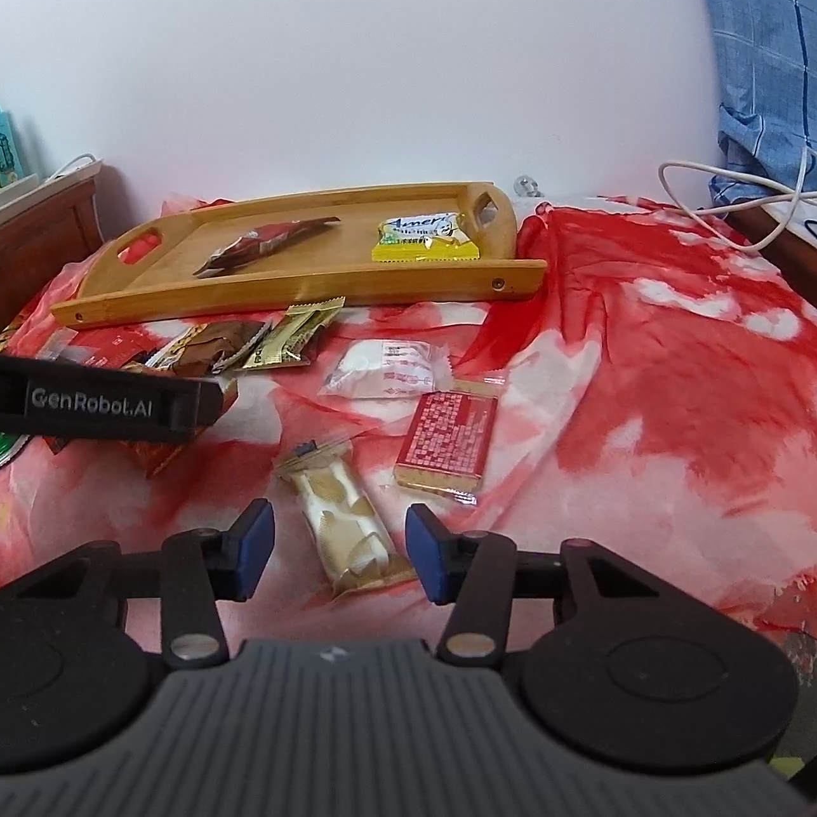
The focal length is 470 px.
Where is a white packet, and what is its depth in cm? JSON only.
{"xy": [377, 368], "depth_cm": 22.5}
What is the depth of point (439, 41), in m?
0.491
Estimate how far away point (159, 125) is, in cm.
61.5
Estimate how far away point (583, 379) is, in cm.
21.9
